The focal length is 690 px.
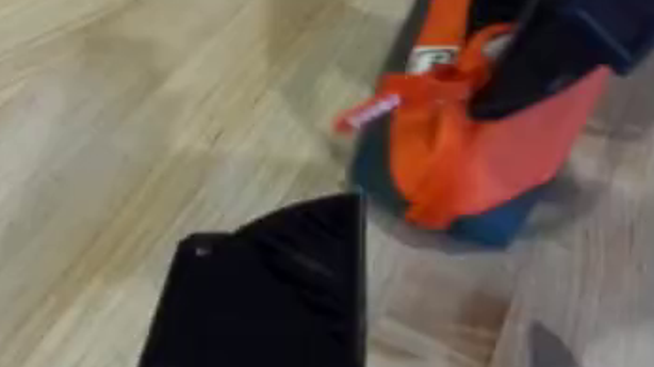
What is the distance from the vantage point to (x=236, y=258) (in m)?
0.168

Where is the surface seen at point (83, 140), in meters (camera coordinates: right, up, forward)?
(-0.102, 0.018, 0.295)

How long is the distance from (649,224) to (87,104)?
26.7cm

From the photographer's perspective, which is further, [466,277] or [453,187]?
[466,277]

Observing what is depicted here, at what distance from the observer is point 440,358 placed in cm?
26.4

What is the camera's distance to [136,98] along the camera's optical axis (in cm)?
31.3

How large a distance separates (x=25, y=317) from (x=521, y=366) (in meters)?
0.183

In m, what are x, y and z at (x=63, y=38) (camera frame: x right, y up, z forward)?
(-0.123, 0.068, 0.327)

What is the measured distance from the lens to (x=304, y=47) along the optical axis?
1.161 feet

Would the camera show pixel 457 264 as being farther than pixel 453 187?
Yes

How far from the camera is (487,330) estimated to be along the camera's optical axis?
275 mm

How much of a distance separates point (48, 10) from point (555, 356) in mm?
280

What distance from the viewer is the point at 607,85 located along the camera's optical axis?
38.4cm

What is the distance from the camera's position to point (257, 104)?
1.065ft

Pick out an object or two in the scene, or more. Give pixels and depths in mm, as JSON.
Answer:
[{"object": "bag", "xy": [498, 147], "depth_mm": 258}]

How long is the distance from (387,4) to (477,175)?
16.4 cm

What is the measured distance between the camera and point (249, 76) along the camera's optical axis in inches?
13.17

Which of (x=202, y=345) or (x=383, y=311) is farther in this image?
(x=383, y=311)
